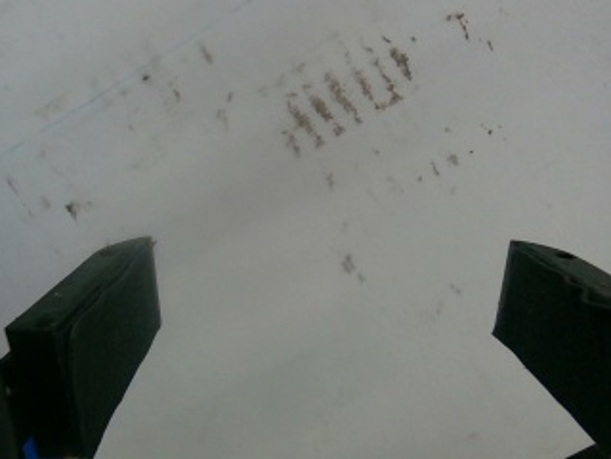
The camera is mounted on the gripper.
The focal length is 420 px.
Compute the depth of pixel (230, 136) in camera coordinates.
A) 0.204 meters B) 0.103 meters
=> A
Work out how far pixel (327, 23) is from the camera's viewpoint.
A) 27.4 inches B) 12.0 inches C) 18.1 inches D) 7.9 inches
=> D
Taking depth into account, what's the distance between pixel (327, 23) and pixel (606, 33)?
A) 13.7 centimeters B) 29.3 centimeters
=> A
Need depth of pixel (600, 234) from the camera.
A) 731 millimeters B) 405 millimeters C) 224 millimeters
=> C
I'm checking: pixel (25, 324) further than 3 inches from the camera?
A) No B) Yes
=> A
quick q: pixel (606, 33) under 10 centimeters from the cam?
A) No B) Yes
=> A
